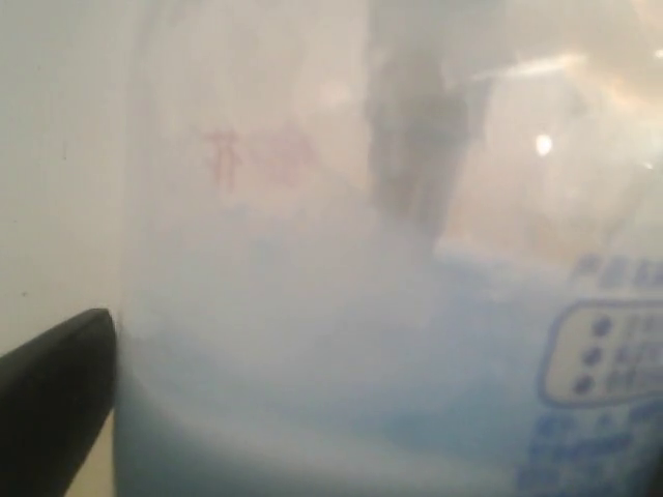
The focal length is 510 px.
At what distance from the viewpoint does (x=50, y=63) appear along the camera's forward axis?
228 millimetres

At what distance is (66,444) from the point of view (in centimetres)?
10.0

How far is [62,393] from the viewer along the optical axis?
97 mm

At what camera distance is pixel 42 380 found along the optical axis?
9.1 centimetres

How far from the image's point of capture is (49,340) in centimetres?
9.5

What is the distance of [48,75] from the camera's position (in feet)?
0.752

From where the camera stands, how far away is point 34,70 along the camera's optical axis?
225 millimetres

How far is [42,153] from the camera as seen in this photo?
23.4 cm

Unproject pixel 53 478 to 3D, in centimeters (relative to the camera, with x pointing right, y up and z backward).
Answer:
(-5.1, -4.7, -9.5)

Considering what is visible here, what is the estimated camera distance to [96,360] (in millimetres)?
109
